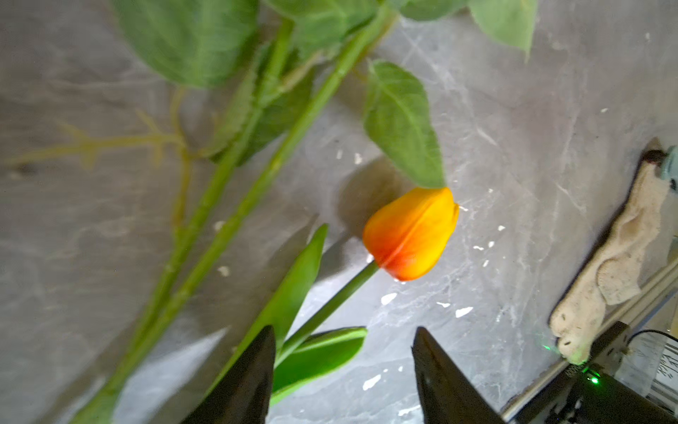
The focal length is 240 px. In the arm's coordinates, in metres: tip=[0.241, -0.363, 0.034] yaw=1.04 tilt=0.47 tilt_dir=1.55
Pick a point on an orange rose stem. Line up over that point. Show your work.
Orange rose stem: at (354, 284)
Where the gripper would land: (318, 299)
Error right in the picture: about 0.019 m
Error up in the picture: about 0.004 m
Picture right, in the arm's axes = (cos(yaw), sin(yaw)) = (cos(1.04), sin(1.04)) = (0.506, 0.862)
Picture up, in the arm's axes = (-sin(yaw), cos(yaw)) = (-0.862, 0.506)
Move = error right * picture right + error up * picture up = 0.019 * (0.506, 0.862) + 0.004 * (-0.862, 0.506) = (0.006, 0.018) m
New position = tip + move = (0.241, -0.363) + (0.006, 0.018) = (0.247, -0.345) m
Distance to move = sqrt(0.006^2 + 0.018^2) = 0.019 m
Already lined up (within 0.02 m)? 0.019 < 0.02, so yes
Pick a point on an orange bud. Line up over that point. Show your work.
Orange bud: at (408, 231)
Where the gripper would land: (318, 299)
Error right in the picture: about 0.032 m
Error up in the picture: about 0.038 m
Picture right, in the arm's axes = (cos(yaw), sin(yaw)) = (cos(1.04), sin(1.04)) = (0.506, 0.862)
Picture up, in the arm's axes = (-sin(yaw), cos(yaw)) = (-0.862, 0.506)
Move = error right * picture right + error up * picture up = 0.032 * (0.506, 0.862) + 0.038 * (-0.862, 0.506) = (-0.017, 0.047) m
New position = tip + move = (0.241, -0.363) + (-0.017, 0.047) = (0.224, -0.316) m
Distance to move = sqrt((-0.017)^2 + 0.047^2) = 0.050 m
Already lined up (within 0.02 m)? 0.050 >= 0.02, so no
